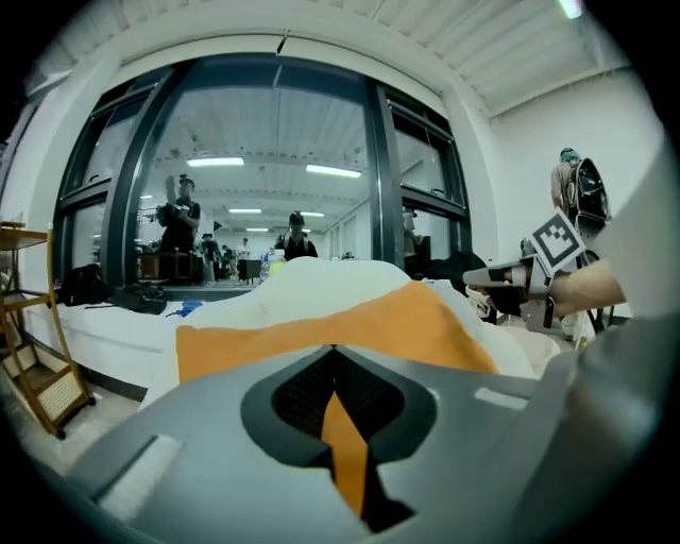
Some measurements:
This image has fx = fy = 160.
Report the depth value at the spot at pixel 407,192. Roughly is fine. 38 in
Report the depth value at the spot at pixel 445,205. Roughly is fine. 43 in
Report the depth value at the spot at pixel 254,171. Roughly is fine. 128 in
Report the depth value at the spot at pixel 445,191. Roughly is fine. 52 in
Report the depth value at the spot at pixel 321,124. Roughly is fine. 83 in
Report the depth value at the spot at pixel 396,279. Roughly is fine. 17 in
